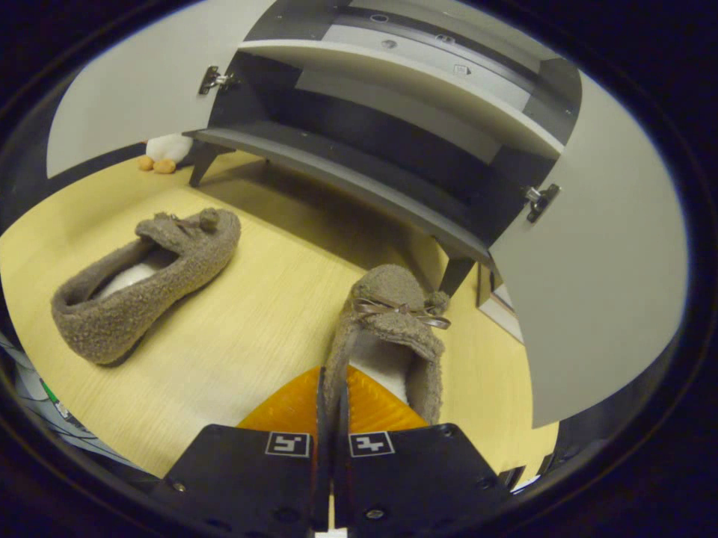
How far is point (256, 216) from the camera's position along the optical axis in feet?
1.127

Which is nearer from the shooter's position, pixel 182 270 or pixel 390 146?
pixel 182 270

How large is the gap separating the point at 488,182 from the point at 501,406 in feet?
1.481

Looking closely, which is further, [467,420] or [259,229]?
[259,229]

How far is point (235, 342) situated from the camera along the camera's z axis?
190 mm

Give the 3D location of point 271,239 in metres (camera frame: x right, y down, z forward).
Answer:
(-0.123, -0.048, 0.320)

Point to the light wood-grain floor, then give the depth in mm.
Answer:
(238, 329), 202 mm

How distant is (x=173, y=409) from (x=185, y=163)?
1.612 feet

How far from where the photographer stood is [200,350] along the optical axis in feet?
0.543

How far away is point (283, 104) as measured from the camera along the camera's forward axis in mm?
409

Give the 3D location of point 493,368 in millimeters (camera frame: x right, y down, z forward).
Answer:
(223, 175, 311)

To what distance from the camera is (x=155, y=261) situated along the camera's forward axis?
0.574ft

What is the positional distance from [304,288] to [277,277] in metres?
0.036

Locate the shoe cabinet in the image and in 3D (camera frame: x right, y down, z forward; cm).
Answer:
(372, 142), at (3.9, -31.9, 46.6)

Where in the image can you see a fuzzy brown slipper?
(389,340)

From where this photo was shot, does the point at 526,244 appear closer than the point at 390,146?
Yes

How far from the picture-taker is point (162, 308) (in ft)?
0.467

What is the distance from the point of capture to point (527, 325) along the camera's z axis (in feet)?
0.586

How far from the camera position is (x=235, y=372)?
6.63 inches

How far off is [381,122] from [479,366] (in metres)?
0.556
